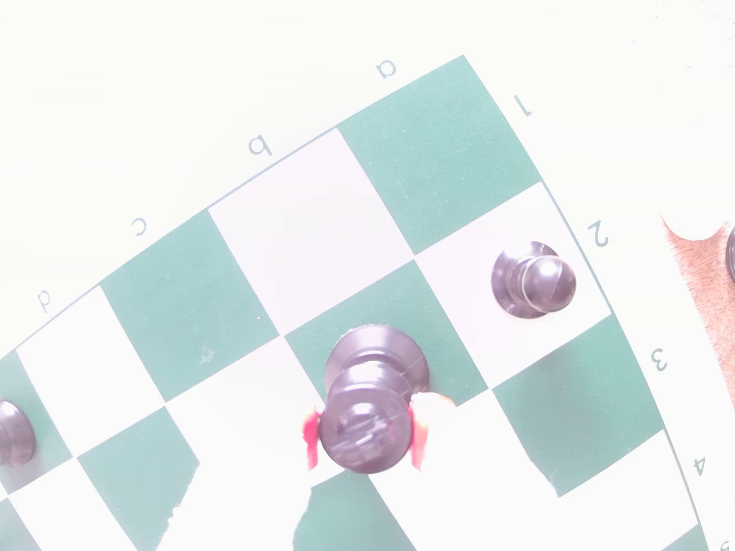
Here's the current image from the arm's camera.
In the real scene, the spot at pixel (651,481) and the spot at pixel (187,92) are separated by 16.7 centimetres, point to point.
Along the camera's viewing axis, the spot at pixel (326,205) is 15.5 centimetres out.
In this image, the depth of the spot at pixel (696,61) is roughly 14.7 centimetres.
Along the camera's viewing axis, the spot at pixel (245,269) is 15.6 centimetres out.
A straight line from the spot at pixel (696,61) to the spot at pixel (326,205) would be 11.5 centimetres long.
